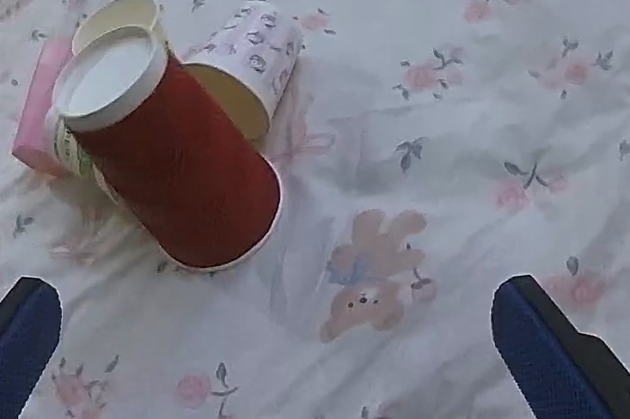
<question>In a horizontally mirrored copy of this shot, the lilac-printed cup seen at <246, 66> sits on which side of the dark red ribbed paper cup seen at <150, 128>, right or left?
1) left
2) right</question>
<answer>1</answer>
<question>If a sheet were pulled sideways across the picture so it covered the dark red ribbed paper cup seen at <150, 128> before the lilac-printed cup seen at <246, 66>, which side would it come from, right or left?
1) right
2) left</question>
<answer>2</answer>
